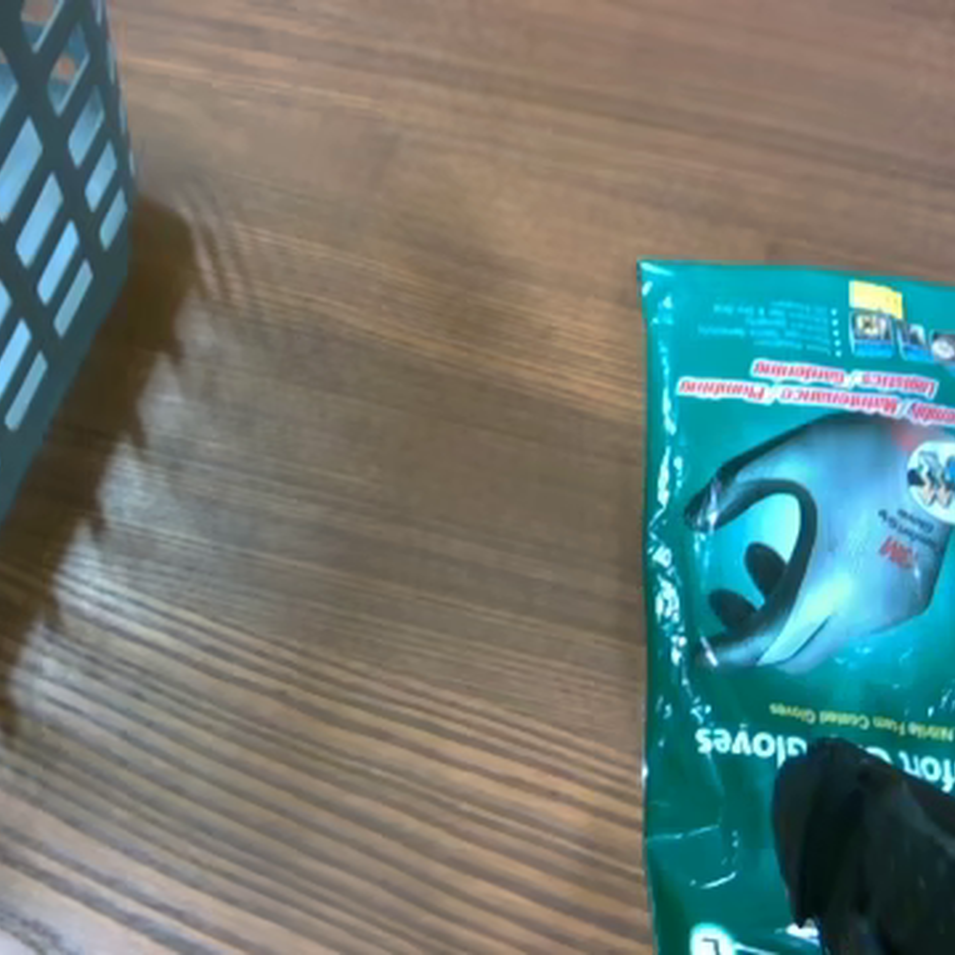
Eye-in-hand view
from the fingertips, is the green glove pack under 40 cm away yes
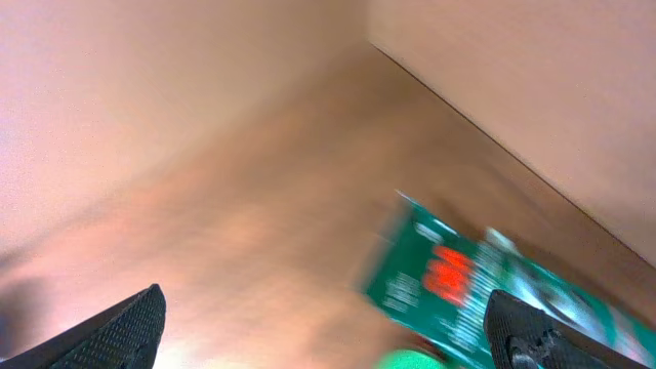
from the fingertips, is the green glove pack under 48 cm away yes
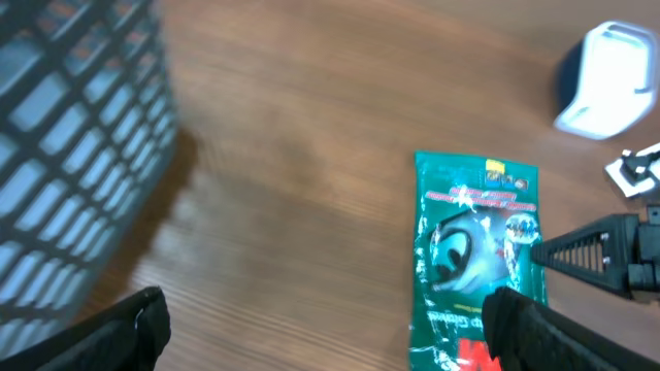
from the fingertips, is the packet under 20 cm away no
